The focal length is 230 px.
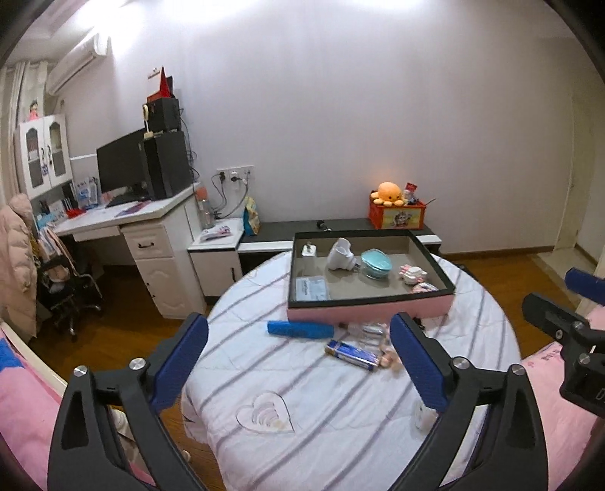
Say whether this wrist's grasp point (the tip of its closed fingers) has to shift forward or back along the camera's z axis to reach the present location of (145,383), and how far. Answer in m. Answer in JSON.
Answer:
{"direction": "back", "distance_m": 0.073}

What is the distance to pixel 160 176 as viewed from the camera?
108.0 centimetres

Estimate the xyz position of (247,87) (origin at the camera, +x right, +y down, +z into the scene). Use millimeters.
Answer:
(-294, -966, 1134)

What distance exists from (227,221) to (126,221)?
664 mm

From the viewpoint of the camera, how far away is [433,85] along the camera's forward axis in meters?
1.05

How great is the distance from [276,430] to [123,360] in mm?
1366

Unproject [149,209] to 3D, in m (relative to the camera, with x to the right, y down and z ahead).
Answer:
(-0.746, -0.197, 1.001)

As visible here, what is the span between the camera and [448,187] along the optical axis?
139.1cm

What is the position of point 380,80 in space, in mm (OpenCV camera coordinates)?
(512, -1030, 1081)

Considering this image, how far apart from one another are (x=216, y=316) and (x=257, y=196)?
1.19 metres

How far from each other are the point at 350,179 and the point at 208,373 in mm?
1369

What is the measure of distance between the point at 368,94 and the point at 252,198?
1003 millimetres

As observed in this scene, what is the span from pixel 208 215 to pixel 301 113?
0.86m

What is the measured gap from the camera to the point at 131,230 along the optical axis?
1.00 meters

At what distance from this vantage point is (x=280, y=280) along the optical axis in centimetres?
47.3

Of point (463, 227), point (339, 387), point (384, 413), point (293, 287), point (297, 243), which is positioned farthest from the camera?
point (463, 227)

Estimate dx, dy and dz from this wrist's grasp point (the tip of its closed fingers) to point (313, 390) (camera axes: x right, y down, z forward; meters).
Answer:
(0.021, 0.147, 0.127)

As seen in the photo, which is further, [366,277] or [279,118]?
[279,118]

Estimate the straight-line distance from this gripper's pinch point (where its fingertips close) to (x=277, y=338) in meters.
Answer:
0.24

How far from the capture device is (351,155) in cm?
133.7

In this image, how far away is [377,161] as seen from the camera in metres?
1.35

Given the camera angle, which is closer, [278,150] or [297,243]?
[297,243]

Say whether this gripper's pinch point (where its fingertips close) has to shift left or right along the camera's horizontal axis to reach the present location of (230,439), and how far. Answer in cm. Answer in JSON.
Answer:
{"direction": "left", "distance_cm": 7.7}

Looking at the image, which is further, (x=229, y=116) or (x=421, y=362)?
(x=229, y=116)

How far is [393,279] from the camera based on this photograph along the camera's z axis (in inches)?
17.38

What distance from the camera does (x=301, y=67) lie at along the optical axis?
1.07m

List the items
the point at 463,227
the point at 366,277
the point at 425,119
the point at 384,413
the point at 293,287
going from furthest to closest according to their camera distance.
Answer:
the point at 463,227
the point at 425,119
the point at 366,277
the point at 293,287
the point at 384,413
